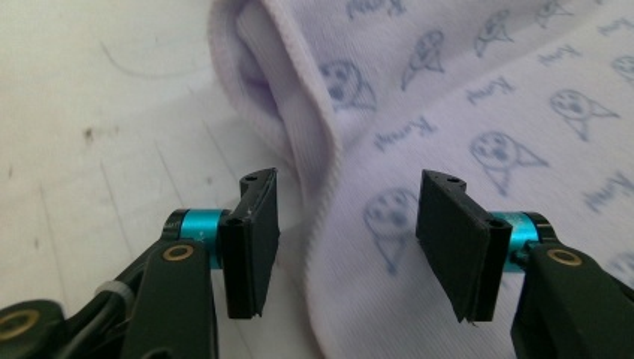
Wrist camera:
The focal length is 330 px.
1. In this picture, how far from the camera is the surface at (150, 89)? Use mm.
~138 mm
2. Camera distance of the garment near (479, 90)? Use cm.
~15.3 cm
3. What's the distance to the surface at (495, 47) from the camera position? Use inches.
~6.5 in
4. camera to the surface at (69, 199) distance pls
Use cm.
~11.0 cm
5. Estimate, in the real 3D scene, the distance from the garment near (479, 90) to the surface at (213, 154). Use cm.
~12.5 cm
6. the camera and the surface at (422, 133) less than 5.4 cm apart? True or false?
false
